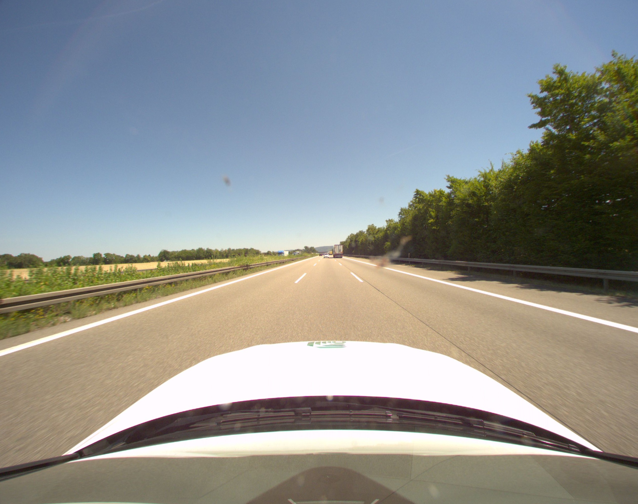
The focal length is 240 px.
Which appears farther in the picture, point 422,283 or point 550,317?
point 422,283

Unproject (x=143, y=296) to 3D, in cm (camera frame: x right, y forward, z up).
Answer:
(-627, 831, -157)

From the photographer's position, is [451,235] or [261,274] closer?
[261,274]

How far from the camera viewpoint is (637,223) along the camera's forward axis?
27.2ft

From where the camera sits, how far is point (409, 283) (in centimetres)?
1139

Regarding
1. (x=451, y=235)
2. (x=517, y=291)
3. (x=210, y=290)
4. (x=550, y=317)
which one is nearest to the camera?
(x=550, y=317)

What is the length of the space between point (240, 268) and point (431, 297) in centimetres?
1492

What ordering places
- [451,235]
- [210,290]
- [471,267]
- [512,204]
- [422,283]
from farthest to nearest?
[451,235]
[471,267]
[512,204]
[422,283]
[210,290]

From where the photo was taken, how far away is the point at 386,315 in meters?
5.81

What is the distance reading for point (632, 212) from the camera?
8393 millimetres

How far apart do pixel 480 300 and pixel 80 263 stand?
12779mm

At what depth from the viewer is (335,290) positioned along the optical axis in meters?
9.62

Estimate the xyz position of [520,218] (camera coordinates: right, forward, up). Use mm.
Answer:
(11370, 13736, 1848)

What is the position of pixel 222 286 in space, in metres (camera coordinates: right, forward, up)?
(-4.96, 11.77, -1.72)

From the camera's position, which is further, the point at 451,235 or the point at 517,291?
the point at 451,235

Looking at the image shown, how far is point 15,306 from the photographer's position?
5201 millimetres

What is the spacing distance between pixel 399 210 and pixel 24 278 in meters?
39.8

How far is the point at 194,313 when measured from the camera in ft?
20.2

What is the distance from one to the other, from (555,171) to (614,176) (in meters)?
2.94

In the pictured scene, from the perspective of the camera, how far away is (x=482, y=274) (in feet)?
49.3

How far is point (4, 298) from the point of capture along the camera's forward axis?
5196 mm

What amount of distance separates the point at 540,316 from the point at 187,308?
8.88 meters

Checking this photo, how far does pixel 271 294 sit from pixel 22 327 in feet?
19.1
